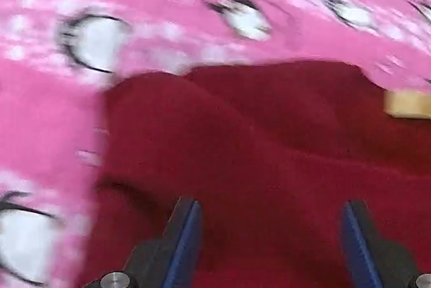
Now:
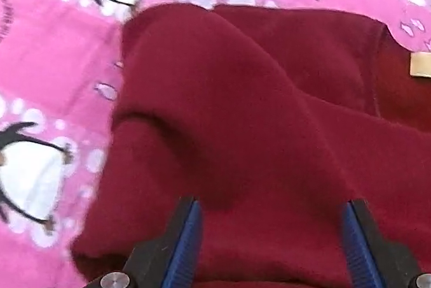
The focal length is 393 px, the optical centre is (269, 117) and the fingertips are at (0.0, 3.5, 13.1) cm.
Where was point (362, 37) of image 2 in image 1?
[337, 84]
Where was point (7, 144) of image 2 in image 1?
[1, 213]
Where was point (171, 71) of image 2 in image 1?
[148, 138]
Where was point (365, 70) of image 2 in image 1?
[343, 117]
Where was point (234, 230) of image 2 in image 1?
[219, 286]
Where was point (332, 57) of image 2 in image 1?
[308, 108]
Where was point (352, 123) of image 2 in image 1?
[331, 173]
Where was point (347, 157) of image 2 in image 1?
[325, 210]
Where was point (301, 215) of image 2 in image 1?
[285, 265]
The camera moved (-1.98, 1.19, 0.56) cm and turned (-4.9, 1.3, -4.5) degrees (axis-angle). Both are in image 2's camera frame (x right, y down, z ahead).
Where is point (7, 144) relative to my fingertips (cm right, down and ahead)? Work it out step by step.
In image 1: (1, 213)
Lens distortion: too large to triangulate
Depth ≈ 16.3 cm
Right of the camera ≈ -13.0 cm
Down from the camera ≈ 1.4 cm
From the fingertips = (right, down, depth) - fingertips = (-13.0, 1.4, 16.3) - (0.0, 3.5, 13.1) = (-13.0, -2.1, 3.2) cm
Between the fingers? no
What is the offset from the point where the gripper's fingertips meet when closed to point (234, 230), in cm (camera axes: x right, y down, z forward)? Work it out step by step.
In image 1: (219, 286)
Lens distortion: too large to triangulate
Depth ≈ 16.2 cm
Right of the camera ≈ -1.5 cm
Down from the camera ≈ 4.8 cm
From the fingertips = (right, down, depth) - fingertips = (-1.5, 4.8, 16.2) - (0.0, 3.5, 13.1) = (-1.5, 1.3, 3.1) cm
Between the fingers? no
